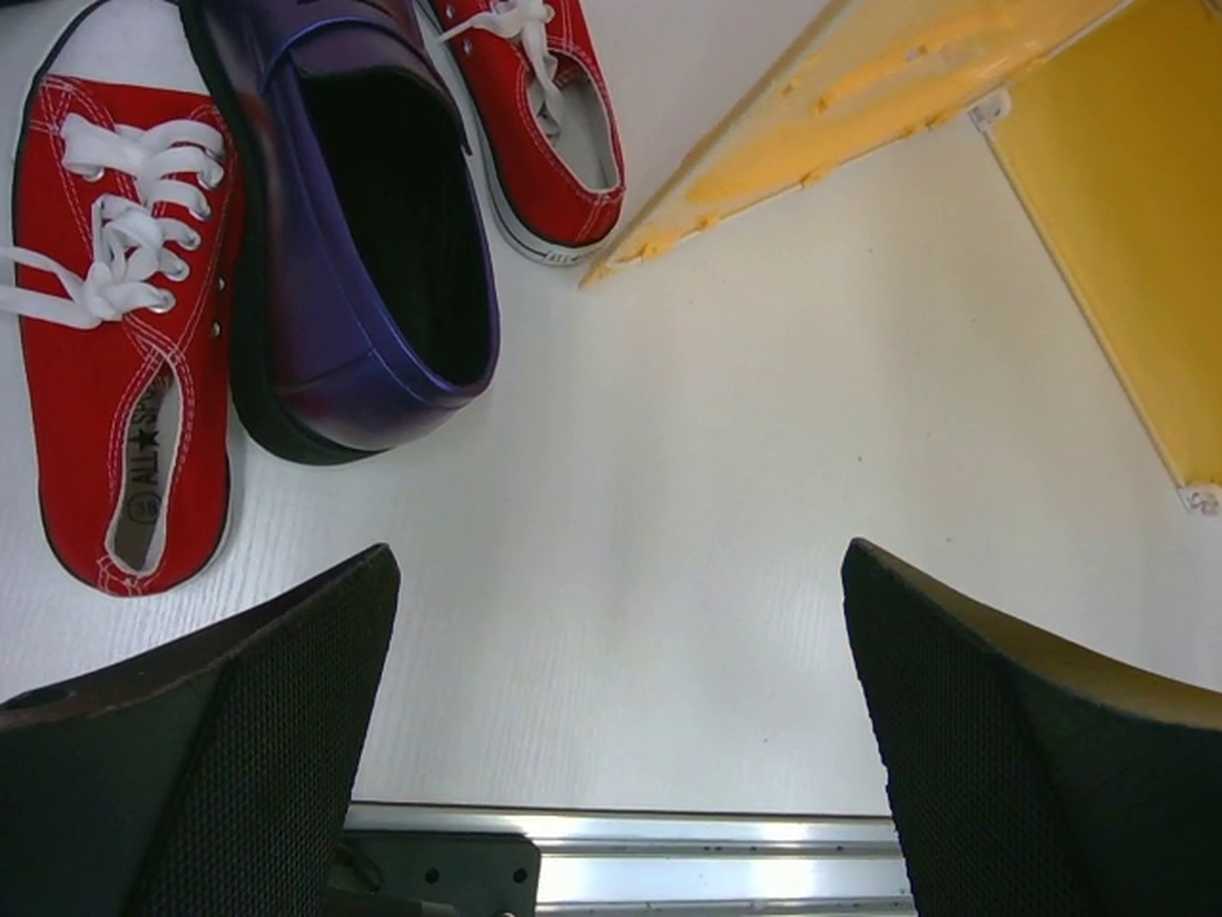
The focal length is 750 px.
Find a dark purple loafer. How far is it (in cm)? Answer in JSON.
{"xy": [367, 323], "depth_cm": 25.7}
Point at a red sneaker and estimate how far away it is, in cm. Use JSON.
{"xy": [524, 52], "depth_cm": 35.1}
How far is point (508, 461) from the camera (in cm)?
37.9
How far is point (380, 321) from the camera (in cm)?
25.6
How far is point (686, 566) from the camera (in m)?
0.407
